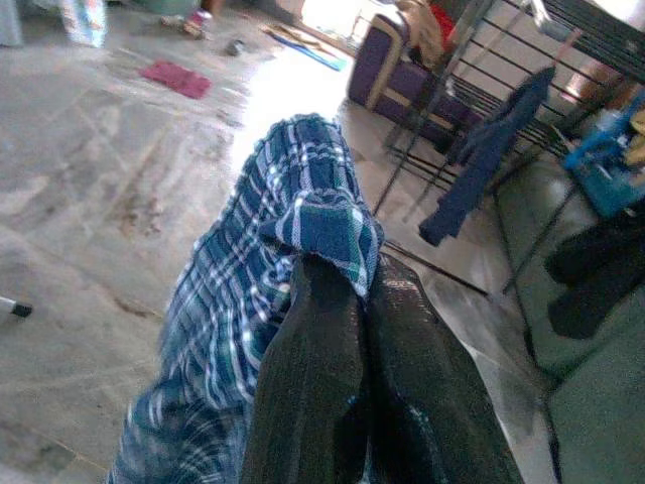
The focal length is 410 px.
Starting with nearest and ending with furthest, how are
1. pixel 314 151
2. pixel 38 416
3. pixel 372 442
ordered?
pixel 372 442, pixel 314 151, pixel 38 416

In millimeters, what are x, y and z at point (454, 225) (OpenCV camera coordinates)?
(306, -38, 979)

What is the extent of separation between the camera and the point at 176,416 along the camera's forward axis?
16.7 cm

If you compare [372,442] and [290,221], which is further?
[290,221]

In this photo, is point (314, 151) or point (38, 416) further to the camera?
point (38, 416)

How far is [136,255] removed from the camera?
3.275 feet

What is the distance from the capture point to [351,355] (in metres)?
0.061

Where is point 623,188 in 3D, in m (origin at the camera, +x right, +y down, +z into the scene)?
(0.880, -0.158, 1.206)

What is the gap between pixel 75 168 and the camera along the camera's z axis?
1124mm

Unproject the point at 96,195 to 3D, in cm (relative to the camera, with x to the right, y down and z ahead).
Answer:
(-61.4, -12.3, 108.5)

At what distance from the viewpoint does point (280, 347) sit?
63mm

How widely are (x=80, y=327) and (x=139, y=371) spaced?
0.154m

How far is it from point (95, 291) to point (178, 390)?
85.2 cm

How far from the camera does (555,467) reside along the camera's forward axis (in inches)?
39.96

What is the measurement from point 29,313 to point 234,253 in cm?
85.6

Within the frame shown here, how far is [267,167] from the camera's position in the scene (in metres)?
0.145

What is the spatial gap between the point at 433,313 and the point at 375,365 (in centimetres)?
1.6

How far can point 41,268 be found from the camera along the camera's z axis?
34.65 inches

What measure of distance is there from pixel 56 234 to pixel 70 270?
0.373 ft

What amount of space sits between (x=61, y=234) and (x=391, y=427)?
43.32 inches

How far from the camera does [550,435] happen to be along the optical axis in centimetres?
107.3

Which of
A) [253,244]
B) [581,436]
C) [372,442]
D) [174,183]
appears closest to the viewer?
[372,442]

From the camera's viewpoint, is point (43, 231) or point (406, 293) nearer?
point (406, 293)
